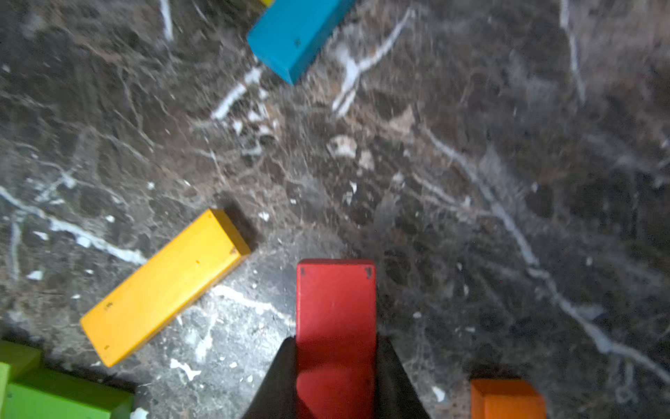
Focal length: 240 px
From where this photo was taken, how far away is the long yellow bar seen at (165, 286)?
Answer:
4.8 inches
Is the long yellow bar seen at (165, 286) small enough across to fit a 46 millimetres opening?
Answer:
Yes
